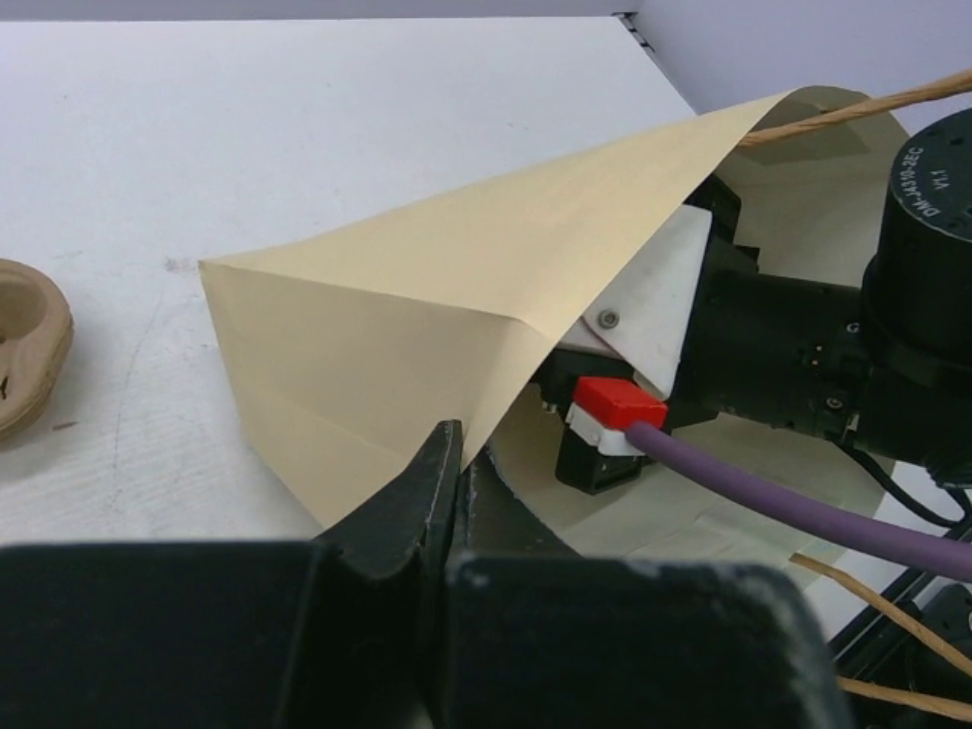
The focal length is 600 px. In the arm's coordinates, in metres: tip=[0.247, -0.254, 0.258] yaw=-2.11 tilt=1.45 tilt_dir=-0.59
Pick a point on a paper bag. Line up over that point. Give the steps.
Paper bag: pixel (389, 325)
Where the gripper would land: (462, 440)
Gap right in the picture: about -0.021 m
Gap up in the picture: about 0.035 m
Picture right, in the arm's axes = (cos(yaw), sin(yaw)) = (cos(-2.11), sin(-2.11)) = (-0.513, -0.858)
Picture up, in the arm's axes = (-sin(yaw), cos(yaw)) = (0.858, -0.513)
Move = gap right * picture right + gap up * picture up = -0.021 * (-0.513, -0.858) + 0.035 * (0.858, -0.513) = (0.041, 0.000) m
Target = tip + move = (0.247, -0.254) + (0.041, 0.000) = (0.288, -0.254) m
Distance to move = sqrt(0.041^2 + 0.000^2) = 0.041 m
Lined up before moving (within 0.02 m)? 0.041 >= 0.02, so no
